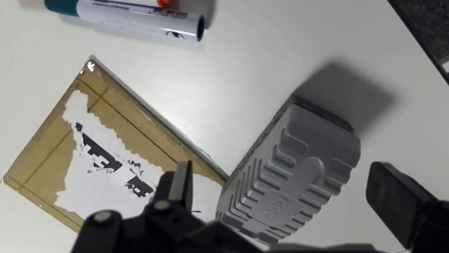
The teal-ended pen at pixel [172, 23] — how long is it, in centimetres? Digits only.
12.1
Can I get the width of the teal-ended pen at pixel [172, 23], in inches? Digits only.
0.6
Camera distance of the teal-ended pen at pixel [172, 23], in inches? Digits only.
8.4
